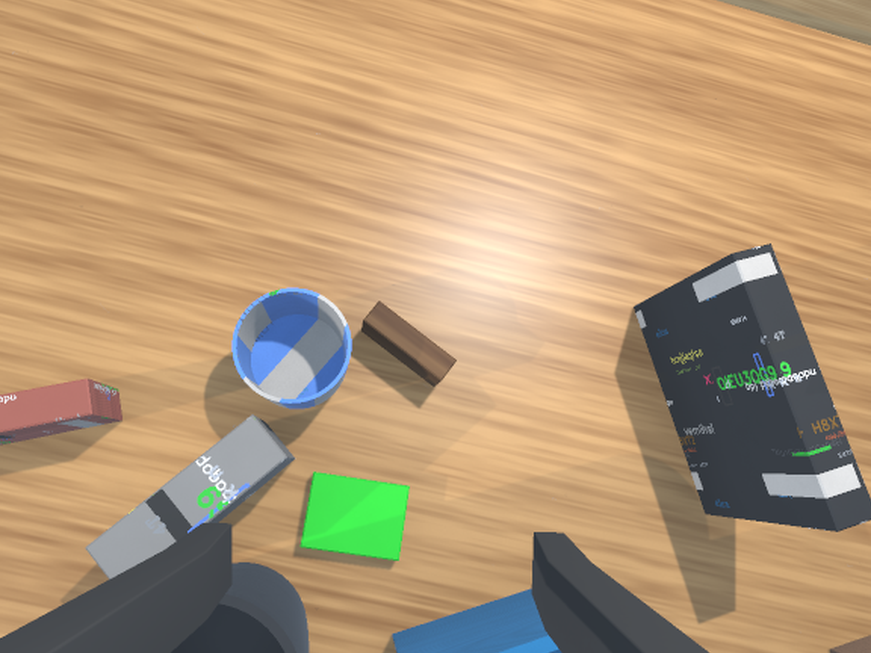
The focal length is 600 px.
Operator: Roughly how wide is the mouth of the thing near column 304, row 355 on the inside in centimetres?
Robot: 5.3
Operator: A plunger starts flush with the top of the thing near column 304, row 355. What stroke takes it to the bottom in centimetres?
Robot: 4.0
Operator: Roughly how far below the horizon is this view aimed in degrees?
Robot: 74
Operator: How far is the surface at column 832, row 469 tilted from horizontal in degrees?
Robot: 0
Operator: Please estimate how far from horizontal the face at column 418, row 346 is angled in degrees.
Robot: 0
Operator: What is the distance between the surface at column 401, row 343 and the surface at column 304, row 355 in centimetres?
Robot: 5.6
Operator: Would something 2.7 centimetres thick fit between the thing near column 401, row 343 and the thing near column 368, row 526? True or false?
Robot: True.
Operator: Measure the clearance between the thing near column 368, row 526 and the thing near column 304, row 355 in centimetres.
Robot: 3.4
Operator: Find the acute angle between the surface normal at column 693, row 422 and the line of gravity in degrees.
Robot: 90
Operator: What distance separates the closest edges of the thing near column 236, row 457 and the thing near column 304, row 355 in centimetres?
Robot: 1.0
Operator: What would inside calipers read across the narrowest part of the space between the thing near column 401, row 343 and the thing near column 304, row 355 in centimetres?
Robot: 1.1
